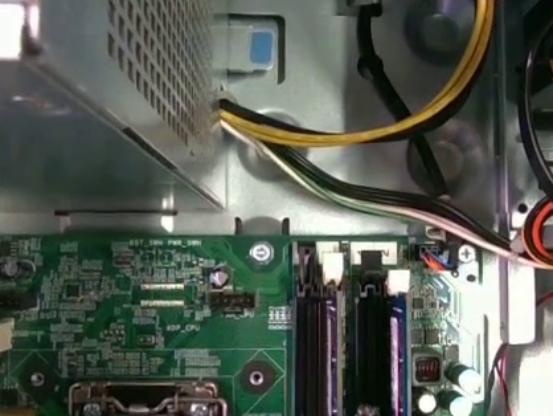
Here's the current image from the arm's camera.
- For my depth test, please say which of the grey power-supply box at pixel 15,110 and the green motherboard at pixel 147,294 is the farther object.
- The green motherboard.
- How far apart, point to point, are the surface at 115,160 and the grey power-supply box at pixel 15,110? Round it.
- 3 centimetres.
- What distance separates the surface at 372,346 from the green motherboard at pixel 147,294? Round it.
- 8 centimetres.
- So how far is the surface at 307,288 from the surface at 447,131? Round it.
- 8 centimetres.
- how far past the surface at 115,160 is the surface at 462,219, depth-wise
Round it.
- 8 centimetres.
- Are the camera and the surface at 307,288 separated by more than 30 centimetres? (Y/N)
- N.
